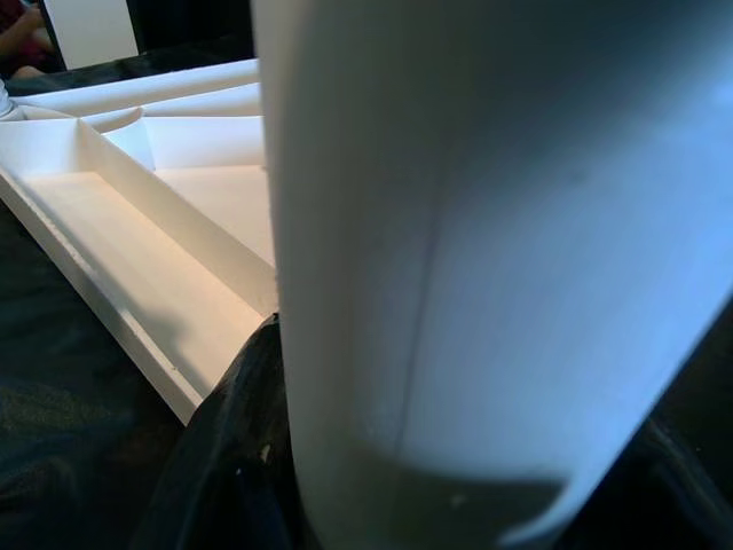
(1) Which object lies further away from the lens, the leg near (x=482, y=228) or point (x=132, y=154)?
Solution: point (x=132, y=154)
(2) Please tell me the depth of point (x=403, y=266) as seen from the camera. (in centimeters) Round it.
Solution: 5
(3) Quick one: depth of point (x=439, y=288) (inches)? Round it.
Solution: 2
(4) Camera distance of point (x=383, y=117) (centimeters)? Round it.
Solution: 5
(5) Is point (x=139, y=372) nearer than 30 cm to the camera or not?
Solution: Yep
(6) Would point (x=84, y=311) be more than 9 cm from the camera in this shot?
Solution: Yep
